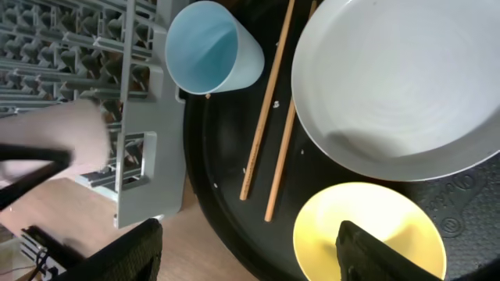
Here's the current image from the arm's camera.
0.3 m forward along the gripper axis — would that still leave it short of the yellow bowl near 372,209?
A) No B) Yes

A

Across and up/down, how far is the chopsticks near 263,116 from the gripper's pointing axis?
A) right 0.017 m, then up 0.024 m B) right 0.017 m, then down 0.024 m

B

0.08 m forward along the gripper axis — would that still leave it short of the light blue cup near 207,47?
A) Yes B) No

A

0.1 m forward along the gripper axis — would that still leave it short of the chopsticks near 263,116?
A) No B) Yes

B

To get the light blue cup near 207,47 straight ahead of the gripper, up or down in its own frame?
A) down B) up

B

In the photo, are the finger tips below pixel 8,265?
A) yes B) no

B

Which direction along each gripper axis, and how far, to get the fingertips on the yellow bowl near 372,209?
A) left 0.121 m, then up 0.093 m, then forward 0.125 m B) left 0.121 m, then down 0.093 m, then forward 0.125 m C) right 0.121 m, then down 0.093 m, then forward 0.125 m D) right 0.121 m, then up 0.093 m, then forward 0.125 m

C

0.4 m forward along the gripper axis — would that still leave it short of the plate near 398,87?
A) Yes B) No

B

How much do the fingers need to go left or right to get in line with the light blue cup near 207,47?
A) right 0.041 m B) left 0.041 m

B

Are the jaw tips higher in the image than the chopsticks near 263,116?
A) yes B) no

B

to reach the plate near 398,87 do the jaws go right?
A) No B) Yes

B

